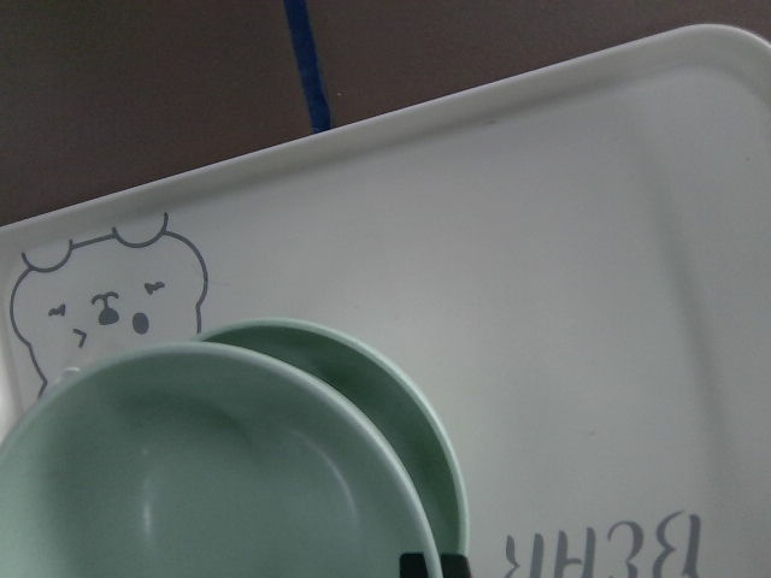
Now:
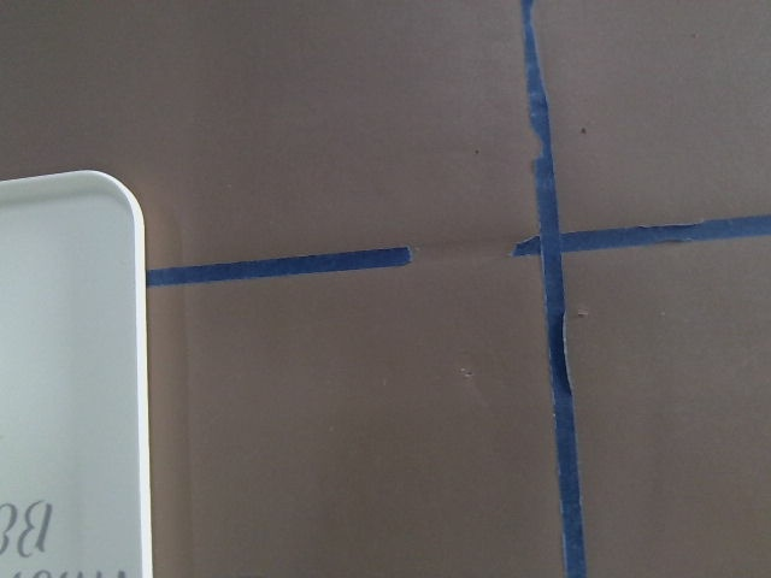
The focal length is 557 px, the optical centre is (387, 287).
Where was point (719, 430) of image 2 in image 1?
out of view
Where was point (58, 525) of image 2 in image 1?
[715, 542]
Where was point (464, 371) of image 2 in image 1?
out of view
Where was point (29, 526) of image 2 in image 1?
[667, 548]
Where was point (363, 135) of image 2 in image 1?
out of view
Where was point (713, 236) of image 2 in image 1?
out of view
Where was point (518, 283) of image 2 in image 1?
out of view
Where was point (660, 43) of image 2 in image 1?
out of view
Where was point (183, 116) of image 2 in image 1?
out of view
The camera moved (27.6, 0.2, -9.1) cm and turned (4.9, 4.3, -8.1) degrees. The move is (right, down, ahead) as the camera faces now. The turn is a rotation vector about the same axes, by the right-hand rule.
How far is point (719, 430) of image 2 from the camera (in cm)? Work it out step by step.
In image 1: out of view, so can't triangulate
Depth ≈ 26.9 cm
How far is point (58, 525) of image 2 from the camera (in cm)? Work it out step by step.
In image 1: (715, 542)
Lens distortion: small
With the camera's turn undone = (715, 542) rotated by (-4.9, -4.3, 8.1) degrees = (633, 633)
Disparity in x = 633 - 58 = 575 px
Pixels from centre = 633 - 387 = 246 px
Depth = (focal length × move right - pixels from centre × move ahead) / disparity = (557 × 27.6 - 246 × (-9.1)) / 575 = (15373.2 - (-2238.6)) / 575 = 17611.8 / 575 = 30.6 cm
